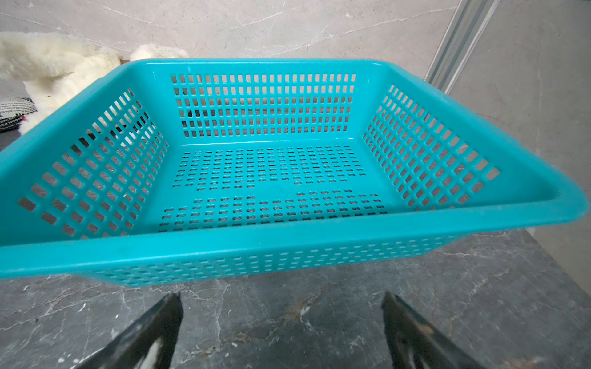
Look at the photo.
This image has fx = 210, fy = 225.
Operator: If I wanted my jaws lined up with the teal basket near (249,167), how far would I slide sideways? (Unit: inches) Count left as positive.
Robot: 1.9
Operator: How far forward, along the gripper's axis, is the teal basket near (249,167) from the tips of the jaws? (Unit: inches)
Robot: 7.5
